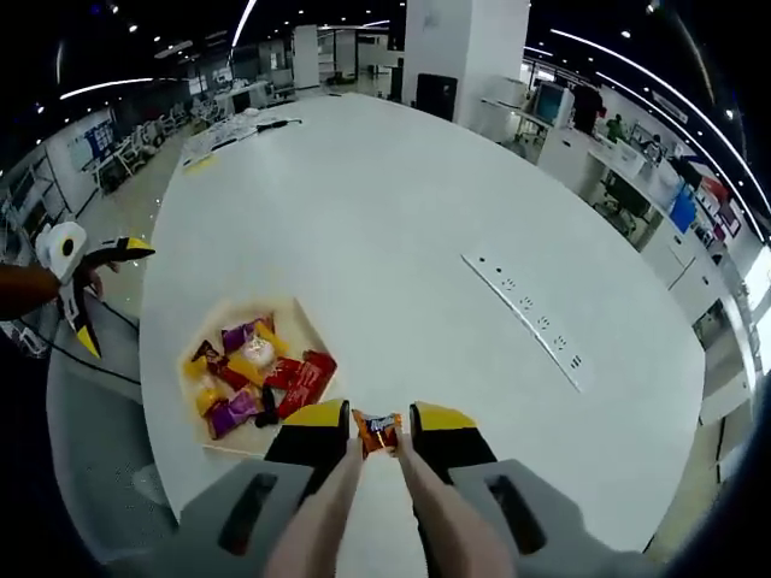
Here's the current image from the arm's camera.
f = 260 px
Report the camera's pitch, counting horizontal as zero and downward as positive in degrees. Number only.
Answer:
53
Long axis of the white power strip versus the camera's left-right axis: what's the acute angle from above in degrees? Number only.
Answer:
58
